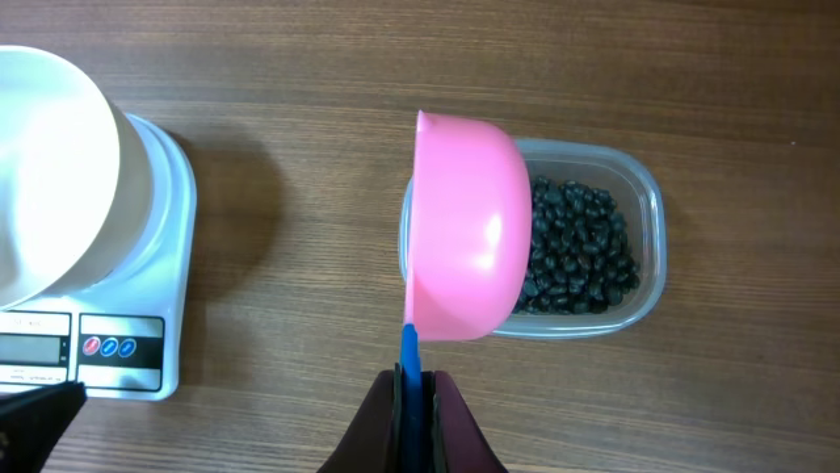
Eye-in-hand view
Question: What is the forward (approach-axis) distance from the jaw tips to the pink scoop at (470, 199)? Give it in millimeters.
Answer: 29 millimeters.

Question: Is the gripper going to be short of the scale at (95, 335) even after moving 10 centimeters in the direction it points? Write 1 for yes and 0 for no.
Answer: 1

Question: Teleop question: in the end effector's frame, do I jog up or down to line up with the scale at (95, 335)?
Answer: Down.

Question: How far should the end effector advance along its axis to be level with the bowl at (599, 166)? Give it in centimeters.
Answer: 19.8 centimeters.

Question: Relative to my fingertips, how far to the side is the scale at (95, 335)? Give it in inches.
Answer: Left: 9.5 inches.

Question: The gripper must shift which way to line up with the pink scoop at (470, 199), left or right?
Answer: Right.

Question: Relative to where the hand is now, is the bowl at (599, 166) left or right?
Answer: Right.

